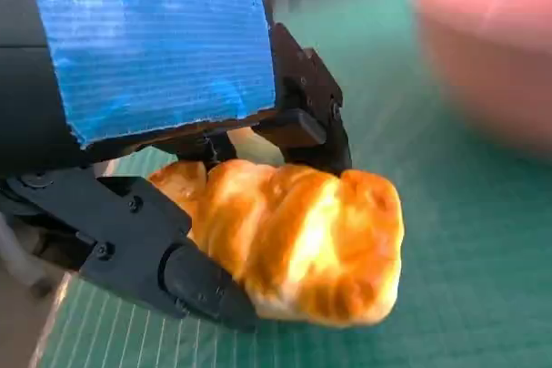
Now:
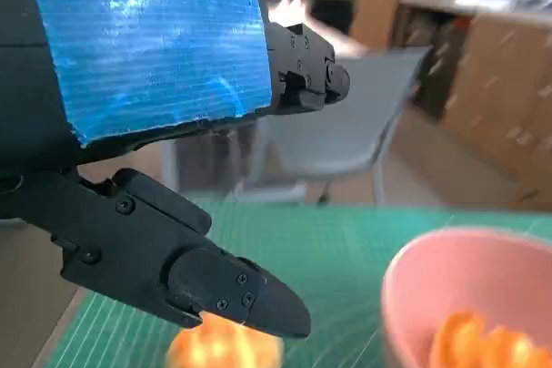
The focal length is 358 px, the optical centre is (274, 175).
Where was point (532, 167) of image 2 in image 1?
out of view
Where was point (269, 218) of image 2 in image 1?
[303, 20]
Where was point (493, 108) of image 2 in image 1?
out of view
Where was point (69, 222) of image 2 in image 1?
on the gripper
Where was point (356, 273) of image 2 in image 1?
[403, 34]
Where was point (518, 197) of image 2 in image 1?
out of view
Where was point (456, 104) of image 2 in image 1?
out of view
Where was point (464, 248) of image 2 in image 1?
out of view
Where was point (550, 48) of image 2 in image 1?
out of view
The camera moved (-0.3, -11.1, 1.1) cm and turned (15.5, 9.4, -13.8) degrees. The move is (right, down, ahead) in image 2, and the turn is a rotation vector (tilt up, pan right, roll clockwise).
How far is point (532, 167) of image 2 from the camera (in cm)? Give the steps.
In image 1: out of view, so can't triangulate
Depth by eye ≈ 164.9 cm
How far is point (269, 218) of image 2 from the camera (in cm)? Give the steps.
In image 1: (303, 20)
Lens distortion: small
With the camera's turn undone = (303, 20) rotated by (-15.5, -9.4, 13.8) degrees = (267, 129)
Disparity in y = 129 - 218 = -89 px
Pixels from centre = 129 - 175 = -46 px
Depth = (focal length × move down - pixels from centre × move ahead) / disparity = (358 × (-11.1) - (-46) × 1.1) / (-89) = (-3973.8 - (-50.6)) / (-89) = -3923.2 / (-89) = 44.1 cm
